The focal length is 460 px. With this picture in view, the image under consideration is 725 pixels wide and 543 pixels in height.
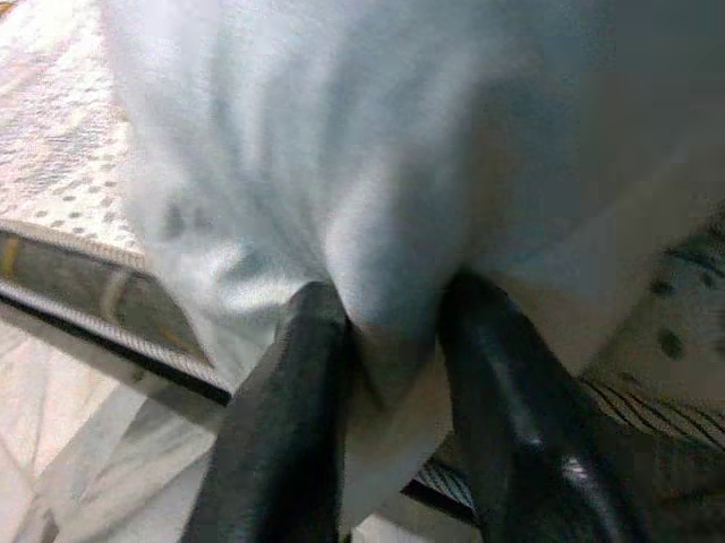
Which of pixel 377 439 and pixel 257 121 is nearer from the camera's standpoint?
pixel 257 121

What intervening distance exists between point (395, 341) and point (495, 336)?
1.8 centimetres

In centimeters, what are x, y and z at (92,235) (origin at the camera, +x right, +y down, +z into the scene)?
(-19.4, -2.3, 32.7)

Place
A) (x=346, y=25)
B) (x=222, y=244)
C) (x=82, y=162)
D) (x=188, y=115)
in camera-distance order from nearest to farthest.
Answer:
(x=346, y=25) < (x=188, y=115) < (x=222, y=244) < (x=82, y=162)

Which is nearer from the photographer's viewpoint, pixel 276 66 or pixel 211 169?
pixel 276 66

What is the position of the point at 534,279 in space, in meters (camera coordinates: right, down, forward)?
(0.034, 0.002, 0.093)

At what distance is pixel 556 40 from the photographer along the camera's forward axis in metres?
0.065

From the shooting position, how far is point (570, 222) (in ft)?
0.302

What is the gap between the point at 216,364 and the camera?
143 millimetres

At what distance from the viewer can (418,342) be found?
0.272ft

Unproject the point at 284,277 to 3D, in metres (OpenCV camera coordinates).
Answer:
(-0.017, 0.002, 0.098)

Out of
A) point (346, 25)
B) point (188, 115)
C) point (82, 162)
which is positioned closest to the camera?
point (346, 25)

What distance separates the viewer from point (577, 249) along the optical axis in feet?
0.317

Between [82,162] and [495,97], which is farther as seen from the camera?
[82,162]

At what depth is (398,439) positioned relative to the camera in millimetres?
102

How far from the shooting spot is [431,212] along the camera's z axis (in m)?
0.071

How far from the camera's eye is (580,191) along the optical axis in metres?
0.087

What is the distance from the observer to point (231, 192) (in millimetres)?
94

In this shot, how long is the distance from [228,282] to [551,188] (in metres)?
0.075

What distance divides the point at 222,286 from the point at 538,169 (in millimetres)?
76

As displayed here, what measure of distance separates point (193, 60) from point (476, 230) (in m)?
0.056

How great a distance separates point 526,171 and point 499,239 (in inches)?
0.51

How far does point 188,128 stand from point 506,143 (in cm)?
5.8
